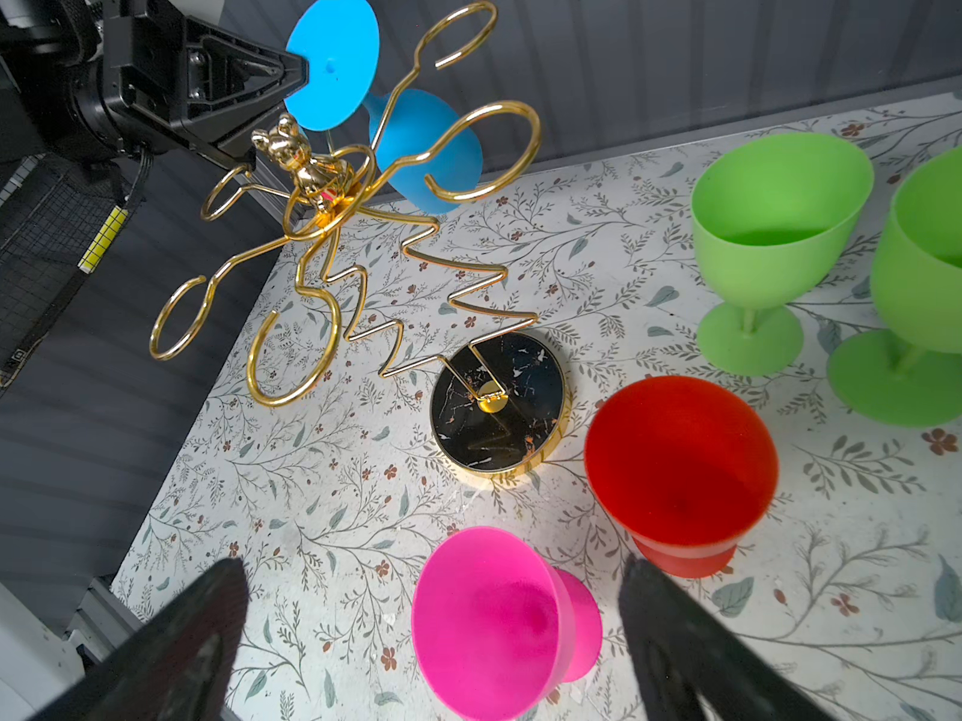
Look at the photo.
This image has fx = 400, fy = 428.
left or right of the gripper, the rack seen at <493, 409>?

right

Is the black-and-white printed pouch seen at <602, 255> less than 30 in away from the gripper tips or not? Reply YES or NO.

I can't tell, because I don't see any black-and-white printed pouch.

